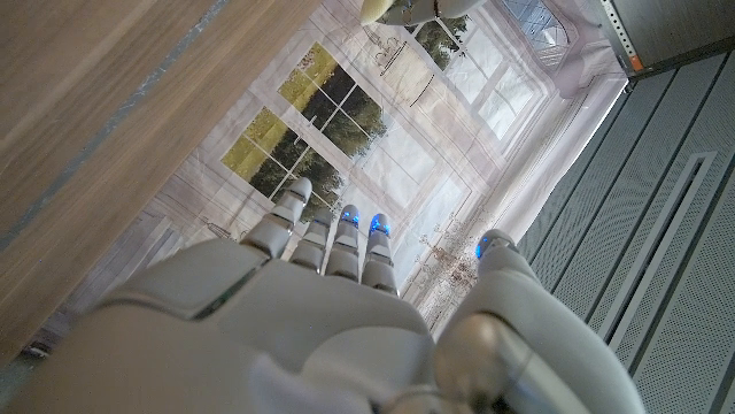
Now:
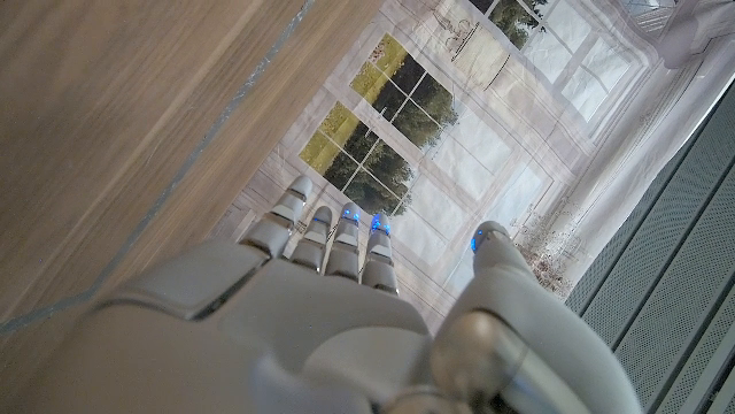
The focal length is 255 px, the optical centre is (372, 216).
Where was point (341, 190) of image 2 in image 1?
[269, 197]
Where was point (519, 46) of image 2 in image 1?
[442, 67]
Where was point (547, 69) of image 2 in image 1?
[466, 90]
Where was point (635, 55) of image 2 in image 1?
[537, 85]
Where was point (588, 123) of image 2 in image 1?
[500, 141]
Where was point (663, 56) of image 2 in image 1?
[558, 88]
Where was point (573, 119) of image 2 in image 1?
[488, 136]
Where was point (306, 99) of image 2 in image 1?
[227, 103]
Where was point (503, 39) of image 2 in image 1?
[428, 59]
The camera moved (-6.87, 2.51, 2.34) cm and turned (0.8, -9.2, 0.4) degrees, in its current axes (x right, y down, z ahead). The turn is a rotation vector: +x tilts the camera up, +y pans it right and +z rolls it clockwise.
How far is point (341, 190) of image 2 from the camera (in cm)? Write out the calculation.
In image 1: (269, 197)
Lens distortion: small
With the camera's turn undone = (269, 197) rotated by (-0.8, 9.2, -0.4) degrees = (314, 202)
Parallax in x = 314 − 341 = -27 px
Pixels from centre = 314 − 372 = -58 px
Depth = (focal length × move right − pixels from centre × move ahead) / parallax = (255 × (-6.87) − (-58) × 2.34) / (-27) = (-1751.85 − (-135.72)) / (-27) = -1616.13 / (-27) = 59.9 cm
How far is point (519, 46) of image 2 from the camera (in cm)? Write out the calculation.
In image 1: (442, 67)
Lens distortion: small, but non-square pixels can throw off triangulation
Depth ≈ 63.2 cm
